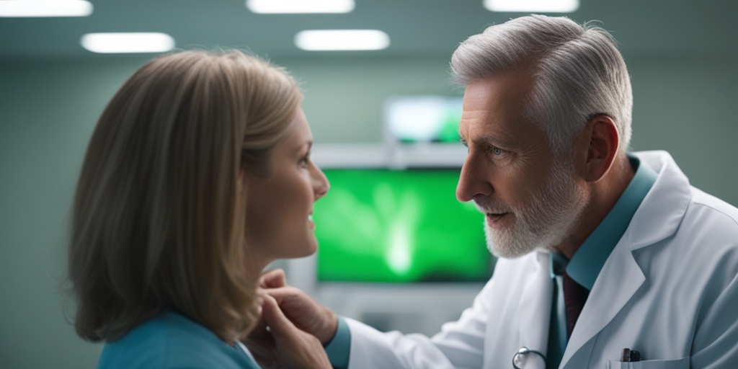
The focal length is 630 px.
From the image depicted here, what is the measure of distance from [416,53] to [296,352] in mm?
2311

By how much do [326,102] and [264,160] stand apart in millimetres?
2464

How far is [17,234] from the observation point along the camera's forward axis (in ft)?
10.8

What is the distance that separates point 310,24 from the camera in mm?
2564

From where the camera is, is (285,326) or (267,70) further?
(285,326)

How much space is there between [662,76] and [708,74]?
0.22m

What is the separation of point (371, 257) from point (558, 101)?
59.8 inches

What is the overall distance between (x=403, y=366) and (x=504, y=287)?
312 mm

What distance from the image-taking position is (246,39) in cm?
282

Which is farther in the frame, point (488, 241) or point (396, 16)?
point (396, 16)

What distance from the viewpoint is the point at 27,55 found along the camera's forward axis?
10.5 ft

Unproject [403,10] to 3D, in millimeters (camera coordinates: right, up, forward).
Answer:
(128, 653, 2357)

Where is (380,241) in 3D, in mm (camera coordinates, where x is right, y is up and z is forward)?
(46, -233, 2584)

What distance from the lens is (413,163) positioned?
103 inches

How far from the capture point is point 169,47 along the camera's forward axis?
290 cm

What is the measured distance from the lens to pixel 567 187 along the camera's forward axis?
1239 millimetres

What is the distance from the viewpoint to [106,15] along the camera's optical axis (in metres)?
2.39

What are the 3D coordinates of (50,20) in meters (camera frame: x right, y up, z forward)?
(-1.27, 0.65, 2.50)

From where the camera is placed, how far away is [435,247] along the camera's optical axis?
2.57 meters

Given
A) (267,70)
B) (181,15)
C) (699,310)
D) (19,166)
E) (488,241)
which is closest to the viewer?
(267,70)

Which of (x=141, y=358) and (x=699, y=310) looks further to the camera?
(x=699, y=310)

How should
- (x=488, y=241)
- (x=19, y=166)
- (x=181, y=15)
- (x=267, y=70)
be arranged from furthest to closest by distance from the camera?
1. (x=19, y=166)
2. (x=181, y=15)
3. (x=488, y=241)
4. (x=267, y=70)

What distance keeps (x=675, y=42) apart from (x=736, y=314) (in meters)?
2.23
